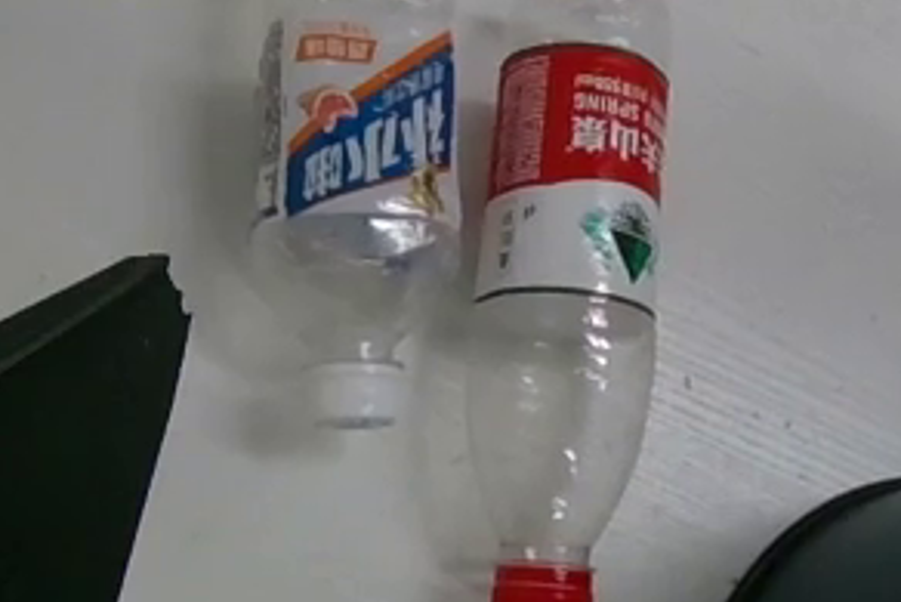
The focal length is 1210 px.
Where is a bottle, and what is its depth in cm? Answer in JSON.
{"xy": [563, 381], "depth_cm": 39.2}
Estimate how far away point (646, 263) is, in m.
0.409
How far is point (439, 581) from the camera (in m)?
0.400
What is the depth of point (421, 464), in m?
0.411
